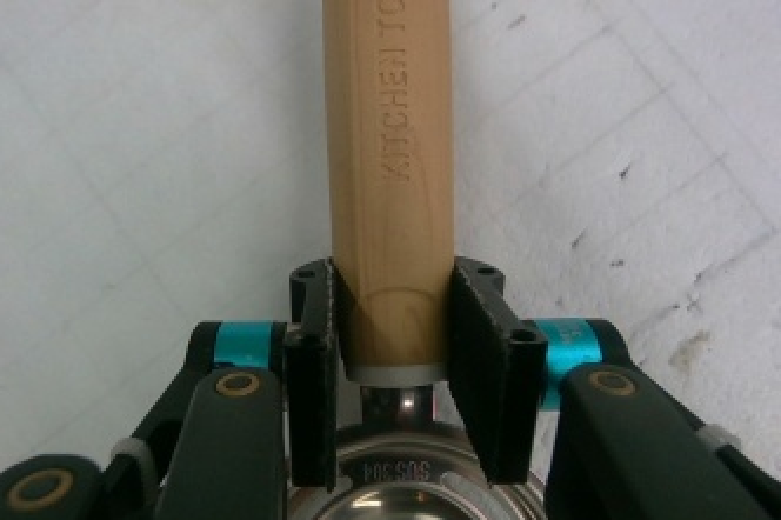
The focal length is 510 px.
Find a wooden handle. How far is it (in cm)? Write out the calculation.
Location: (384, 34)
Edge pixels: (332, 193), (450, 191)
Apparent size = sqrt((450 - 332)^2 + (193 - 191)^2) = 118 px
Physical size: about 2.1 cm
Depth = focal length * physical size / apparent size = 510 * 2.1 / 118 = 9.1 cm
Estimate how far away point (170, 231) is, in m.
0.118
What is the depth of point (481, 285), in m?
0.082
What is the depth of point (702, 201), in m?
0.114
